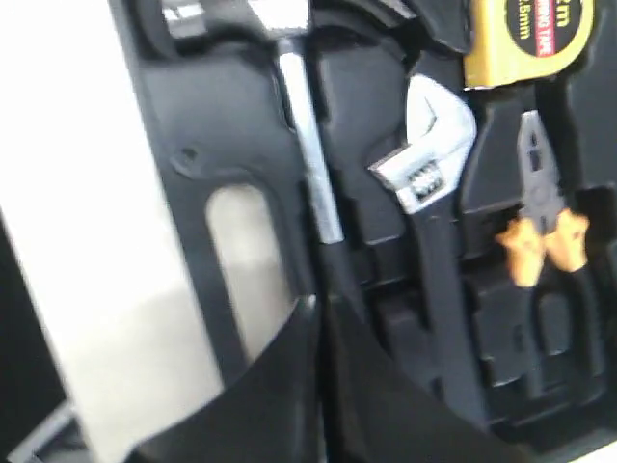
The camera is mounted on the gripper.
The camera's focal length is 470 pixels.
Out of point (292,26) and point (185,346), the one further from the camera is point (185,346).
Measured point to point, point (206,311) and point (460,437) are 14.5 cm apart.
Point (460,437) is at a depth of 6.0 cm.
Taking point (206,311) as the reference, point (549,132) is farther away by 4.1 cm.
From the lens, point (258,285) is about 22.5 cm away.
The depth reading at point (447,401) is 23.1 cm.
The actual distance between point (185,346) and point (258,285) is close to 4.3 cm.
